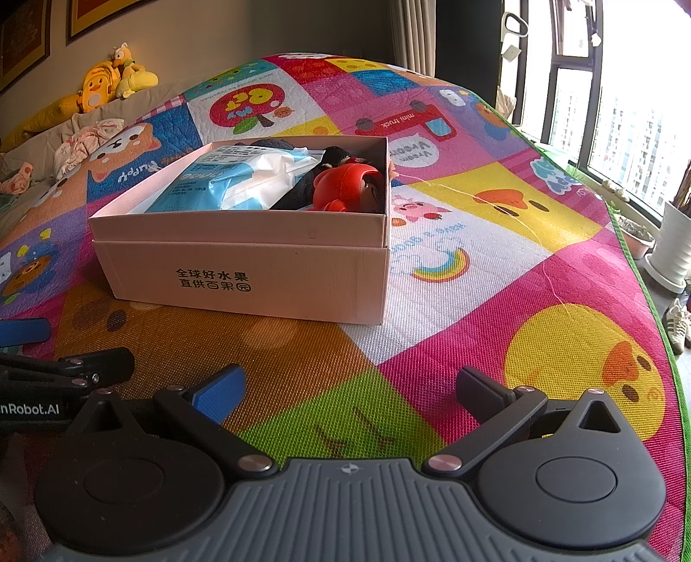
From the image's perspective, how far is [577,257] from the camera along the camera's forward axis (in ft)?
0.796

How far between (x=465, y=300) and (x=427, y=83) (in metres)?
0.502

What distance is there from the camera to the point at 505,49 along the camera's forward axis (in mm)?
1098

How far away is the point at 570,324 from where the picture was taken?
7.09 inches

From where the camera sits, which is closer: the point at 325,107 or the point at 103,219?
the point at 103,219

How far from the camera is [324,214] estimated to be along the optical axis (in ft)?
0.484

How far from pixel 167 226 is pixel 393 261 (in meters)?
0.157

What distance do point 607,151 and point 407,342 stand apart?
9.569ft

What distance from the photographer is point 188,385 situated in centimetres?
15.0

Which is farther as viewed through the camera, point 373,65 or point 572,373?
point 373,65

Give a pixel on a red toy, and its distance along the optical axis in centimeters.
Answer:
(346, 186), 20.2 centimeters

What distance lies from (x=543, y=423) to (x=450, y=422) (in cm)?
6.7

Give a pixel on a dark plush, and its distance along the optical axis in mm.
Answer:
(333, 158), 231 mm

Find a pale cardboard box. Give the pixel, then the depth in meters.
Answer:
[242, 285], 0.176 meters

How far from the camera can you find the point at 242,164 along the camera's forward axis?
0.633ft

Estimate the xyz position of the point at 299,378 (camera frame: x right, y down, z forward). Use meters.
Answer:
(-0.025, 0.044, 0.158)

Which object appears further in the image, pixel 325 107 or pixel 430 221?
pixel 325 107

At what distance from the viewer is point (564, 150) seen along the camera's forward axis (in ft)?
7.719

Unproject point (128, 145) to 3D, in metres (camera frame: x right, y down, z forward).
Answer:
(-0.364, -0.239, 0.397)

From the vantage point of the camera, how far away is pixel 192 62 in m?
1.065
